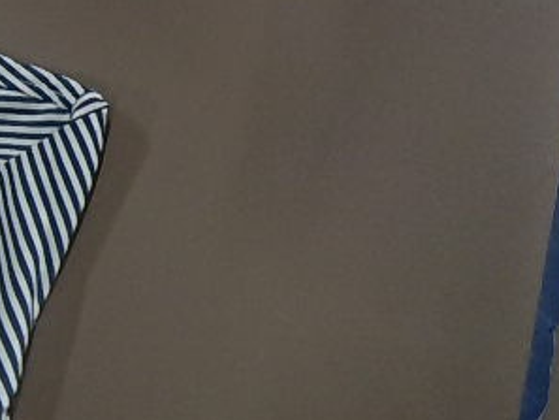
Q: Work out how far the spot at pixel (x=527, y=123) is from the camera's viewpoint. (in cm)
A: 37.9 cm.
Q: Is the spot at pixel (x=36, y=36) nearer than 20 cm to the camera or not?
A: No.
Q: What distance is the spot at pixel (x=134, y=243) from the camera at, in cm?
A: 41.1 cm.
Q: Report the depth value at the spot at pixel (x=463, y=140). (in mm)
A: 384 mm.
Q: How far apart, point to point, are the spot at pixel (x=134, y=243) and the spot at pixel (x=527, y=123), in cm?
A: 18.8 cm.
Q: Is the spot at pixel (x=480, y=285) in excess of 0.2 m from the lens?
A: Yes.
